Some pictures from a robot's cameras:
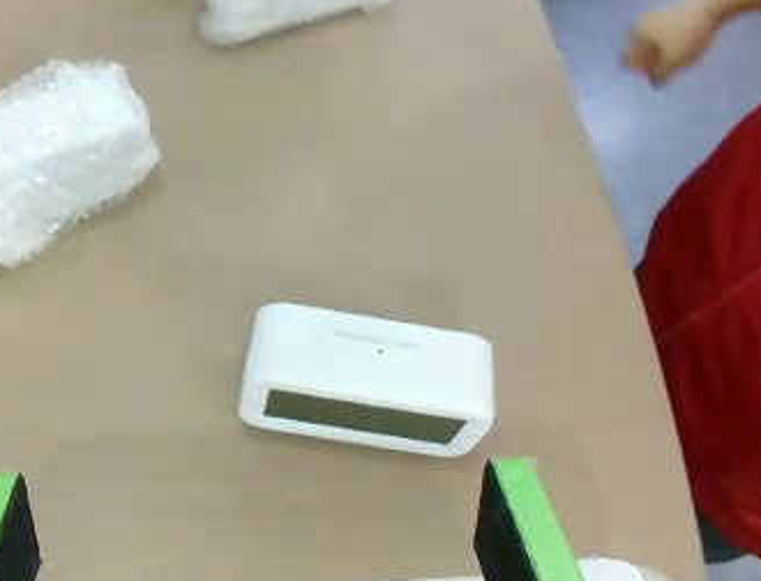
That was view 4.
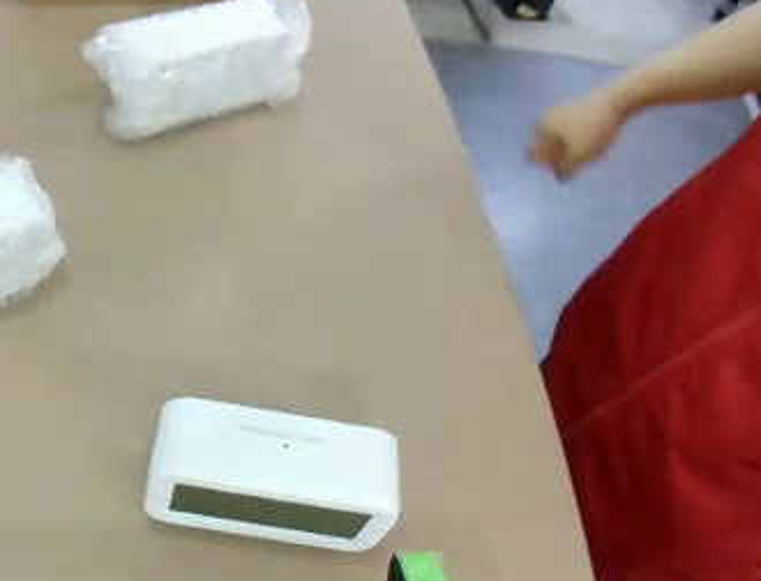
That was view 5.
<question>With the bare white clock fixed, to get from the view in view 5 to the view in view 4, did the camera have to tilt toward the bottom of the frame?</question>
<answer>yes</answer>
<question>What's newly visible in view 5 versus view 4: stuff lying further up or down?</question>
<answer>up</answer>
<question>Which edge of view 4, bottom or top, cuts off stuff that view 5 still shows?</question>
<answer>top</answer>
